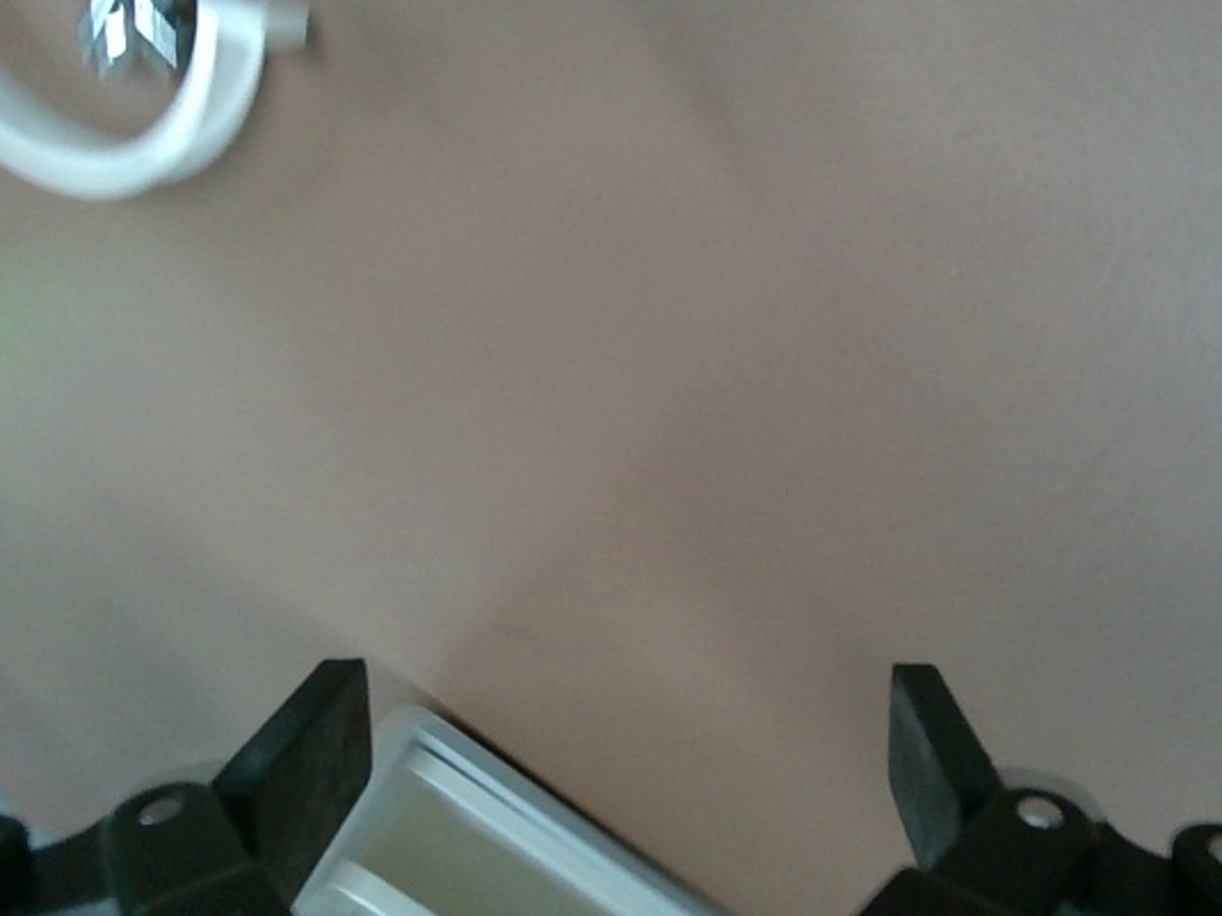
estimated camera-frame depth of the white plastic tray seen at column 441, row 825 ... 44.7 centimeters.
